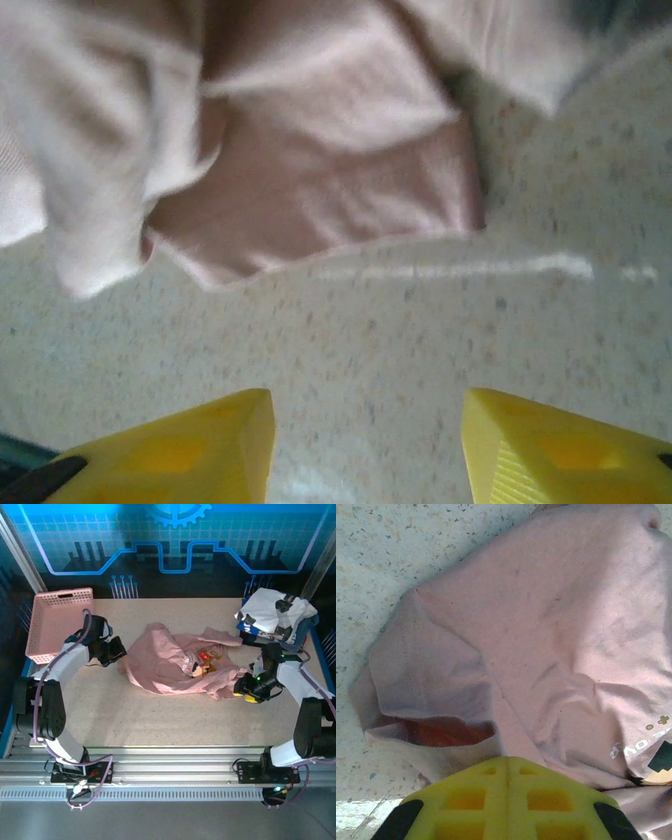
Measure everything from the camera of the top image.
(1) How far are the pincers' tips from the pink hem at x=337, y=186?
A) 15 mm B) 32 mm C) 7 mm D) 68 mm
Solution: D
